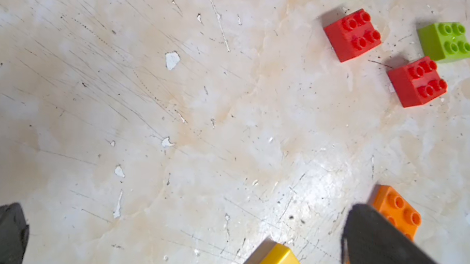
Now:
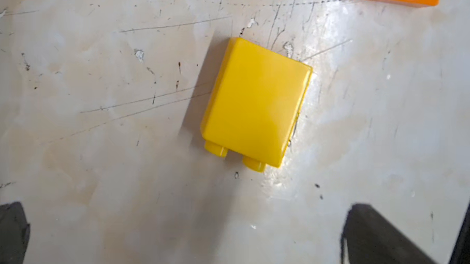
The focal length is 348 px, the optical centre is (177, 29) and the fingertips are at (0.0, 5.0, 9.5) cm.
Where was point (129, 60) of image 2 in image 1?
[220, 217]
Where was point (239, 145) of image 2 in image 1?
out of view
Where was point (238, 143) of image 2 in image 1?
out of view
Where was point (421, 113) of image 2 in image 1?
out of view
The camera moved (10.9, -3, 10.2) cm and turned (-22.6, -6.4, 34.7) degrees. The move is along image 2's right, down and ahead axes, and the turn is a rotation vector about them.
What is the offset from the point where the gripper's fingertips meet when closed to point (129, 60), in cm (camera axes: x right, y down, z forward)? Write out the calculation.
Same point in image 1: (220, 217)
Lens distortion: small
With the camera's turn undone = (220, 217) rotated by (22.6, 6.4, -34.7) degrees = (307, 12)
Disparity in x = 307 - 129 = 178 px
Pixels from centre = 307 - 177 = 130 px
Depth = (focal length * move right - pixels from centre * move ahead) / disparity = (348 * 10.9 - 130 * 10.2) / 178 = (3793.2 - 1326) / 178 = 2467.2 / 178 = 13.9 cm
Right of the camera = (x - centre x) * depth / focal length = (129 - 177) * 13.9 / 348 = -1.9 cm
Down from the camera = (y - centre y) * depth / focal length = (60 - 29) * 13.9 / 348 = 1.2 cm
From the fingertips = (right, down, depth) - fingertips = (-1.9, 1.2, 13.9) - (0.0, 5.0, 9.5) = (-1.9, -3.8, 4.4) cm
If I closed now, would that point be between the fingertips? no
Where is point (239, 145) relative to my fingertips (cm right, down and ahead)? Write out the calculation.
Same point in image 1: out of view, so can't triangulate
Estimated depth: about 13.1 cm
Right of the camera: about 2.3 cm
Down from the camera: about 4.1 cm
From the fingertips = (right, down, depth) - fingertips = (2.3, 4.1, 13.1) - (0.0, 5.0, 9.5) = (2.3, -0.9, 3.6) cm
If I closed now, would that point be between the fingertips? no
